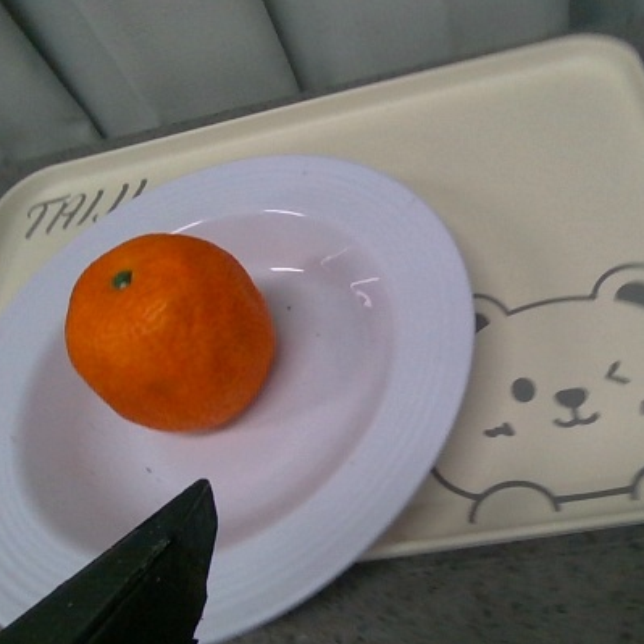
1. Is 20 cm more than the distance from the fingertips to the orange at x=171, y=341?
Yes.
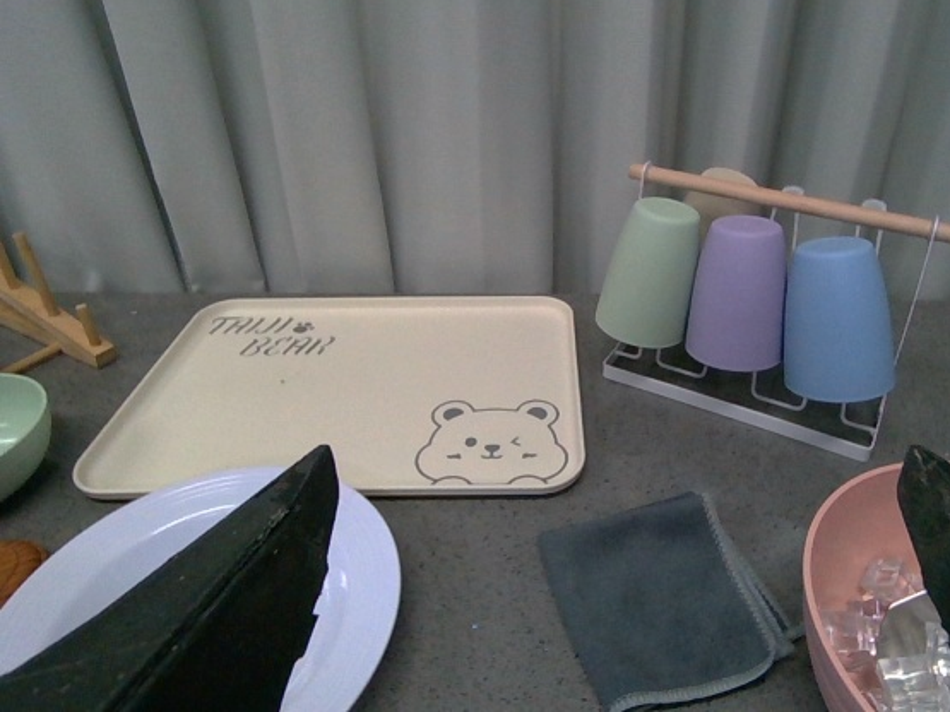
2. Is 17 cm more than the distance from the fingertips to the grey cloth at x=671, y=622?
No.
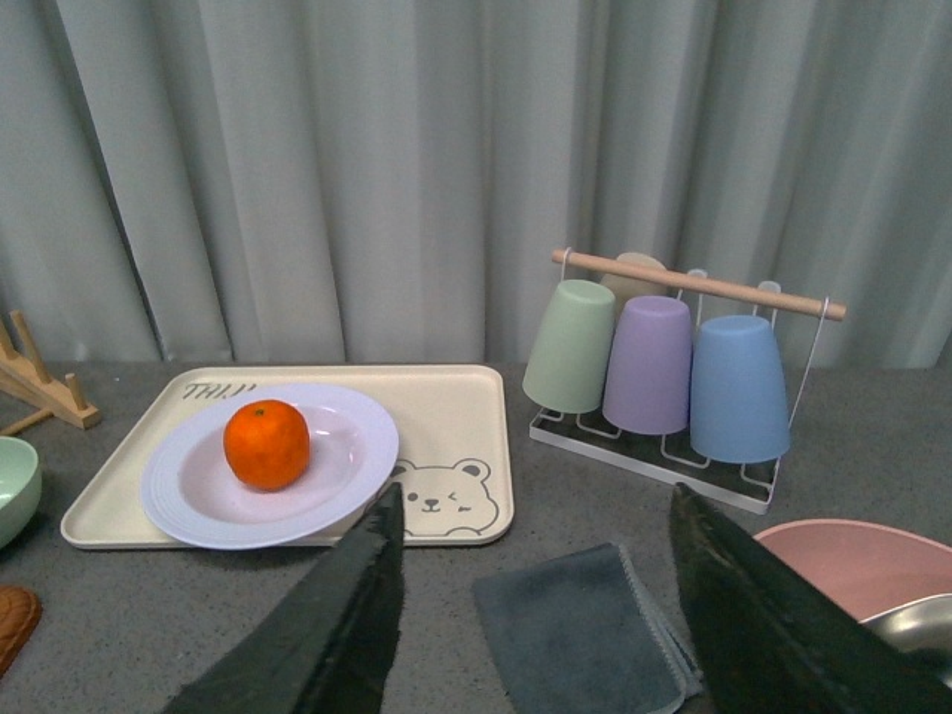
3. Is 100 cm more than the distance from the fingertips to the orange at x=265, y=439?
Yes.
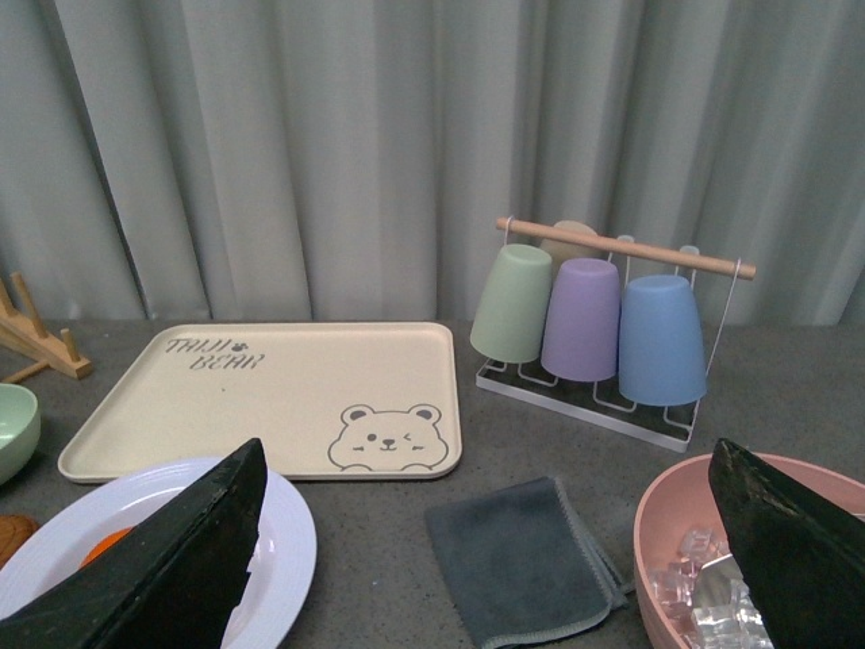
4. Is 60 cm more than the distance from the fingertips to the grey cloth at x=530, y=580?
Yes.
